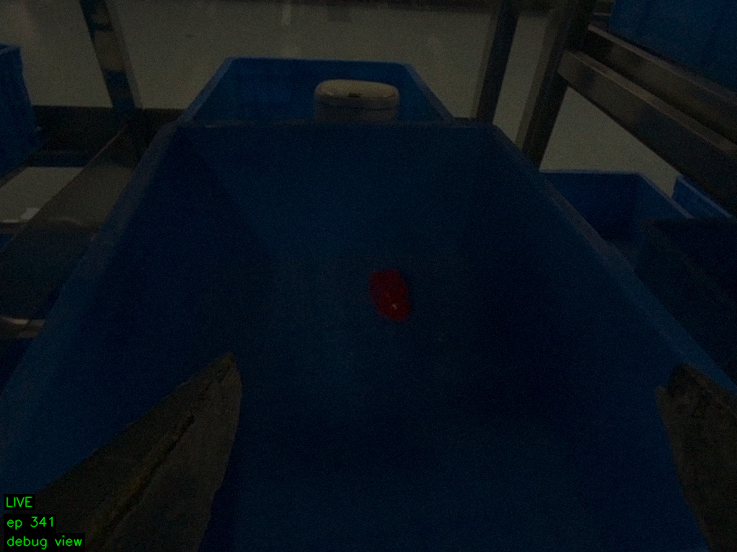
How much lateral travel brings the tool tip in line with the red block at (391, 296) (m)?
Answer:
Left: 0.03 metres.
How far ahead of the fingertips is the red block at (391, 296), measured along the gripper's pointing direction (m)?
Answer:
0.37 metres.
